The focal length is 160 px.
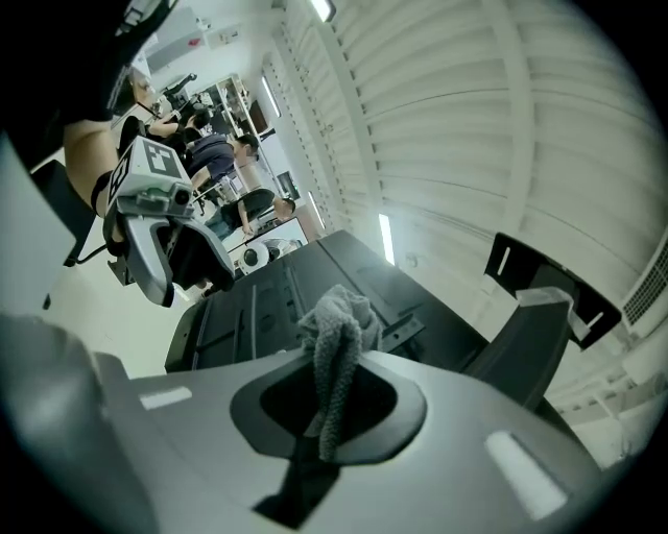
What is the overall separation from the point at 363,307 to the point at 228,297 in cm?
53.8

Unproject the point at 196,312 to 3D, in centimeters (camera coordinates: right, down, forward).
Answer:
(-46.9, 15.7, 42.5)

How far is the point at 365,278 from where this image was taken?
365 mm

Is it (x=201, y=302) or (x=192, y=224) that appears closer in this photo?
(x=192, y=224)

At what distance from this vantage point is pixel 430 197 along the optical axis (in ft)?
4.74

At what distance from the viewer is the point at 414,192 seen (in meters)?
1.61

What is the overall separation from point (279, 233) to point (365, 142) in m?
1.80

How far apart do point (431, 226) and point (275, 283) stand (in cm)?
183.4

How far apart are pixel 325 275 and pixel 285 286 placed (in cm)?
11.4

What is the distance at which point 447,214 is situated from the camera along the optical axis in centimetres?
135.3

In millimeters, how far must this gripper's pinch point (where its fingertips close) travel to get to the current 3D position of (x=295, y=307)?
255

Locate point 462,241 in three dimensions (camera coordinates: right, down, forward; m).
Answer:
(1.280, -0.251, 1.309)

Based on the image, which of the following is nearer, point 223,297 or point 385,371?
point 385,371

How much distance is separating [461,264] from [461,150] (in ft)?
3.66

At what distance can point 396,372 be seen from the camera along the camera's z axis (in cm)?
6.5

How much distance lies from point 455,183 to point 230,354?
1799mm

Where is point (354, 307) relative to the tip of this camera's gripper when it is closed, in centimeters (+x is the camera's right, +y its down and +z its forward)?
(2.1, -2.4, 0.4)

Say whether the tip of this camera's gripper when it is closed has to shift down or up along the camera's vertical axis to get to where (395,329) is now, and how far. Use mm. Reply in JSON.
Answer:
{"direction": "down", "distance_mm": 38}

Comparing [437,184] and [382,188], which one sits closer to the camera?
[437,184]

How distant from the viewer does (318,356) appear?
0.266 feet

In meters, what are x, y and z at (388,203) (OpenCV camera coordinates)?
(0.799, -0.924, 2.165)

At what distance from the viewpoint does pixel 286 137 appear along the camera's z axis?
3670 mm

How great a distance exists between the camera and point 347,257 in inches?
18.09

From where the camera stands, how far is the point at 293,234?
97.67 inches

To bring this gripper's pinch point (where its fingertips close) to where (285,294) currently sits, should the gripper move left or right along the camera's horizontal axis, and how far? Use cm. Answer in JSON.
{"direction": "left", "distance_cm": 11.8}

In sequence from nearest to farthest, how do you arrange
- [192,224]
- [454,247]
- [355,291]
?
[192,224] < [355,291] < [454,247]

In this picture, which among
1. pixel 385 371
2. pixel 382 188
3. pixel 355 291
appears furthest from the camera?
pixel 382 188
